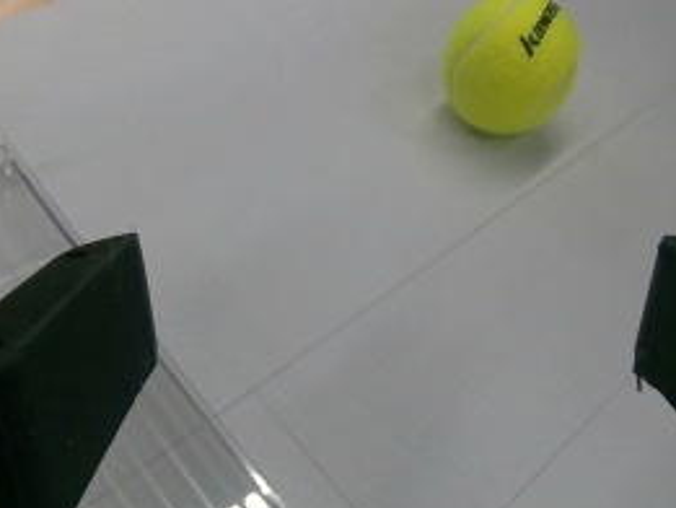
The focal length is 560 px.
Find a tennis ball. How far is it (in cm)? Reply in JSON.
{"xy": [514, 42], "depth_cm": 25.2}
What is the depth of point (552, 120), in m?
0.31
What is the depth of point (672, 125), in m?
0.32
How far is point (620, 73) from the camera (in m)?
0.34
